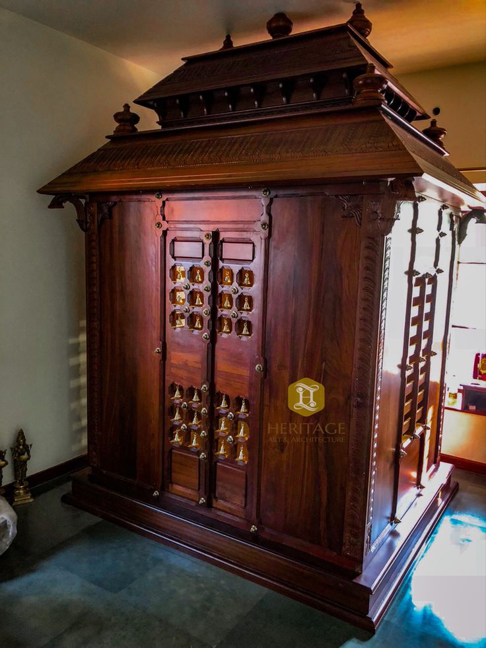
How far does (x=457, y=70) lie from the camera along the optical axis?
3.19m

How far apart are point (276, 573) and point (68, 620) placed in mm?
869

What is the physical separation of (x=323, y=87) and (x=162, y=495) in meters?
2.09

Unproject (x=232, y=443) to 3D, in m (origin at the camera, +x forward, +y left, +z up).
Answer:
(2.38, 0.05, -0.56)

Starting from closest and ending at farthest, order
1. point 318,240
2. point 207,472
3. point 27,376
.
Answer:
point 318,240
point 207,472
point 27,376

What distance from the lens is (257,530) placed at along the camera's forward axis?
7.60 ft

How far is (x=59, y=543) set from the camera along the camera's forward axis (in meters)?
2.53

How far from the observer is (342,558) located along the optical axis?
2.11 meters

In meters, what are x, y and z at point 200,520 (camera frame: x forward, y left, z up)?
(2.49, 0.21, -0.96)

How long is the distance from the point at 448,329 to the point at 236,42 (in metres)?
2.07

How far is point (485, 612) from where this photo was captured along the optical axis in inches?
85.0

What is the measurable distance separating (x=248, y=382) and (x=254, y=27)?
73.5 inches

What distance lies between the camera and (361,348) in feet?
6.49

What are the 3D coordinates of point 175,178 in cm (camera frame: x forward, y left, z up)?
(223, 29, 64)

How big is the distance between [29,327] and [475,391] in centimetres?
289

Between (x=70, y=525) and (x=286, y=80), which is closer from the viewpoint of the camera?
(x=286, y=80)

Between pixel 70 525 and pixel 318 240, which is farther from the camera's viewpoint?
pixel 70 525

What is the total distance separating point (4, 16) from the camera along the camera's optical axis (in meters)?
2.63

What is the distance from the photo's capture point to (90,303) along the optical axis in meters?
2.74

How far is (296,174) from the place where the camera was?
1919 millimetres

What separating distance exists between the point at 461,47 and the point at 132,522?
10.4 feet

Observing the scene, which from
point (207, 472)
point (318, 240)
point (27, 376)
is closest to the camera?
point (318, 240)
